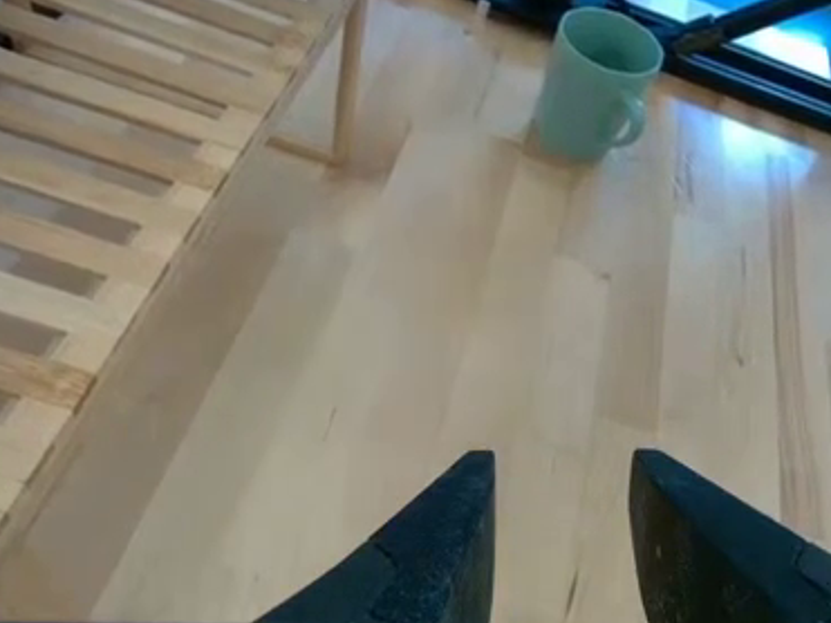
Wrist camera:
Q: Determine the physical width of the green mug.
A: 0.083 meters
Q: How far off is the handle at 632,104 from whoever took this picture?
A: 0.587 meters
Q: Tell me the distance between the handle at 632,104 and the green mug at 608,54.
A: 0.066 meters
